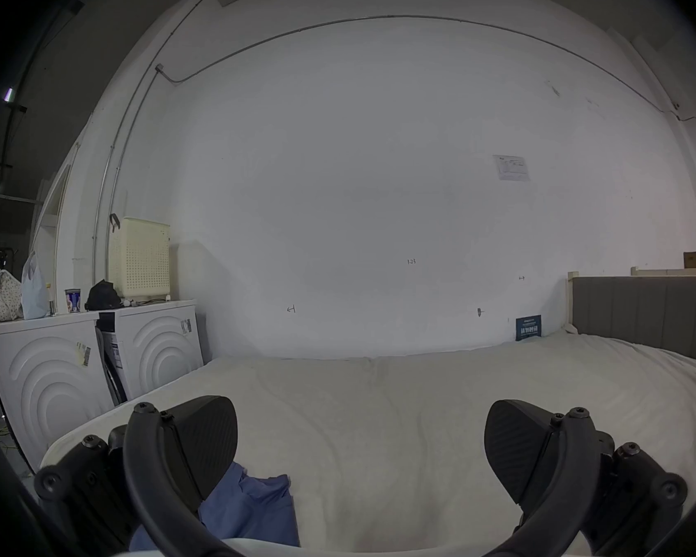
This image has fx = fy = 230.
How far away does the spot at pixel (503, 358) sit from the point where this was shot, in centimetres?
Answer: about 79.7 centimeters
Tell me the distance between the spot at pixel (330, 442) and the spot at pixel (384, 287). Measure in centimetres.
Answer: about 79.7 centimeters
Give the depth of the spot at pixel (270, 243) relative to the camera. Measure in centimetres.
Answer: about 124.8 centimeters
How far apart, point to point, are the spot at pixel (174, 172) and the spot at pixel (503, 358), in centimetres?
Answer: about 243.0 centimeters
